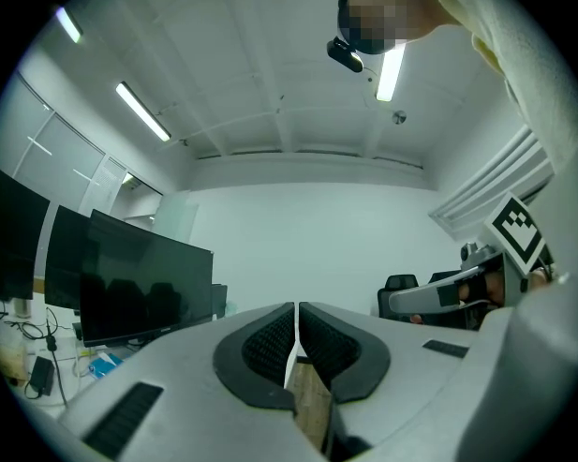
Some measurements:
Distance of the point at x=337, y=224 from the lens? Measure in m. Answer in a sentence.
Its depth is about 1.81 m.
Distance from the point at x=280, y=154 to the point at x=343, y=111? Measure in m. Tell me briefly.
1.30 m
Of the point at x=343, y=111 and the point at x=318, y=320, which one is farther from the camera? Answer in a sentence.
The point at x=343, y=111 is more distant.
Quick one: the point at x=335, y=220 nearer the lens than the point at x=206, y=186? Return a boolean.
True
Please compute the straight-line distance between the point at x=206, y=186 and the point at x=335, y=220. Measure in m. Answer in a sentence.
That's roughly 2.47 m.
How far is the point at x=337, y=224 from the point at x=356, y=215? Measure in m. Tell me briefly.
approx 0.31 m
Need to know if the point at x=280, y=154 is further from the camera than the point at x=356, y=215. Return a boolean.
True
